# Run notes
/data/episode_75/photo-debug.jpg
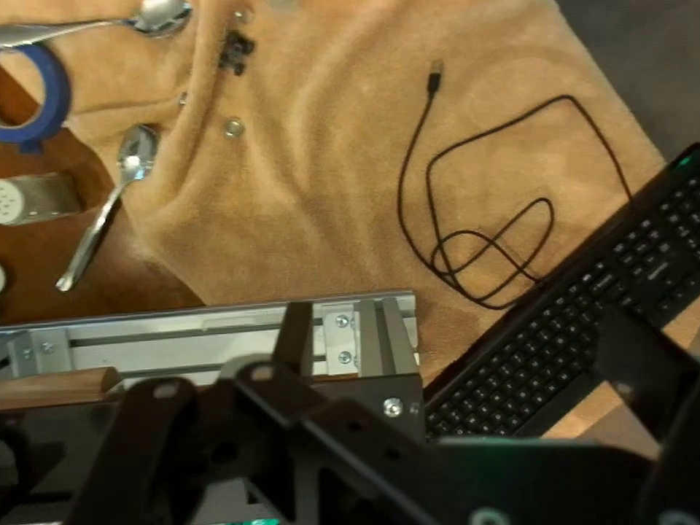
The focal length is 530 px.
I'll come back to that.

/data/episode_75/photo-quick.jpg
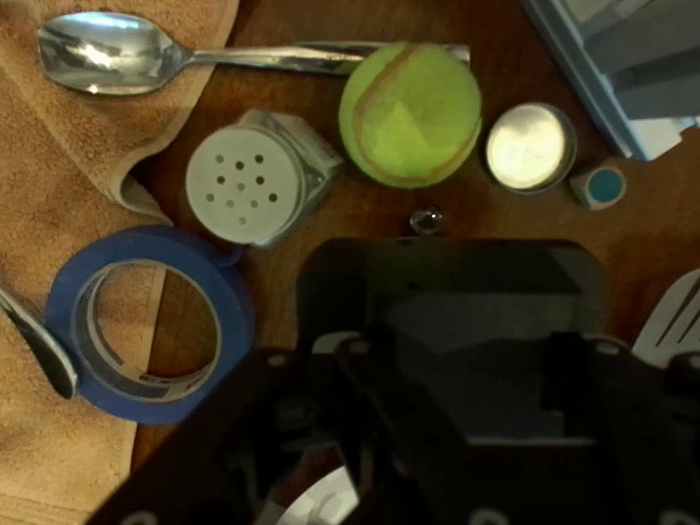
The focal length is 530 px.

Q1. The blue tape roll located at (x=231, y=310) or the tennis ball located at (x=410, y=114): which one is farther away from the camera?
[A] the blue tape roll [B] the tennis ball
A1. [A] the blue tape roll

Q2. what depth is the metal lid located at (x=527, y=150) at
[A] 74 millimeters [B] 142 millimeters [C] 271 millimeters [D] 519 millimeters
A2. [C] 271 millimeters

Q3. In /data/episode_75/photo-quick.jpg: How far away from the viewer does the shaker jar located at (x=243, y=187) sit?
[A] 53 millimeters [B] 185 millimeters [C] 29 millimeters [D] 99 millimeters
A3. [B] 185 millimeters

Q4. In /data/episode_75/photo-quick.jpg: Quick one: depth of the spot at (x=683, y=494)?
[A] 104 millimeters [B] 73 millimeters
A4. [B] 73 millimeters

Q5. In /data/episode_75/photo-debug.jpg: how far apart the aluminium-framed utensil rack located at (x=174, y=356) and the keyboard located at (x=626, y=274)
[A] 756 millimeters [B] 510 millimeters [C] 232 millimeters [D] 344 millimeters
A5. [B] 510 millimeters

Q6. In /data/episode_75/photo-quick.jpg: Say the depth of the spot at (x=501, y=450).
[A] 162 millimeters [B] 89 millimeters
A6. [B] 89 millimeters

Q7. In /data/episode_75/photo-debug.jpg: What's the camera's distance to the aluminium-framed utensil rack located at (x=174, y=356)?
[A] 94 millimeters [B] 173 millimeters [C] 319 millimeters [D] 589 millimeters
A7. [D] 589 millimeters

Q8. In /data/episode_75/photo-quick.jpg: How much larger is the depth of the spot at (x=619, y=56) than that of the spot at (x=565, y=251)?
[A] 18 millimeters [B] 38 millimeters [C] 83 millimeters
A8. [B] 38 millimeters

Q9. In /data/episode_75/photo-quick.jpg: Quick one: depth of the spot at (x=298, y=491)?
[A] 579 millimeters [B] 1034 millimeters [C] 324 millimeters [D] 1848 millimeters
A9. [C] 324 millimeters

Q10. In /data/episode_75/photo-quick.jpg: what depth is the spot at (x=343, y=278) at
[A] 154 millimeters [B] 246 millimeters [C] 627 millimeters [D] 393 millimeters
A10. [A] 154 millimeters

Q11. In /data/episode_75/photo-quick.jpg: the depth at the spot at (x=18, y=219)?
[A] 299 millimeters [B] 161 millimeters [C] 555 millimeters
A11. [A] 299 millimeters

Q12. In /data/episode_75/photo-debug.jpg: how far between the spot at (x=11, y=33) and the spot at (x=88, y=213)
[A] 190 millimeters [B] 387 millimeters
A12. [A] 190 millimeters

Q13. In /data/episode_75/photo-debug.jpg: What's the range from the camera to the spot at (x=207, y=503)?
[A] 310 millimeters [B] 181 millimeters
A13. [A] 310 millimeters

